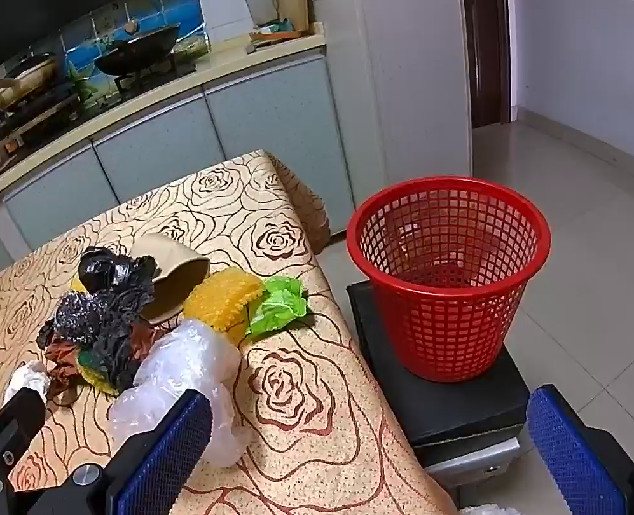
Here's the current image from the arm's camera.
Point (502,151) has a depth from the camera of 185.0 centimetres.
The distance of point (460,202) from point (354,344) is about 26.0 centimetres.
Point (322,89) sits 115.1 centimetres from the camera.
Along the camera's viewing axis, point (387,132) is 101.2 centimetres out.
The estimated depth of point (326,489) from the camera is 20.0 centimetres.
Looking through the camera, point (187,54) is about 136.3 centimetres away.
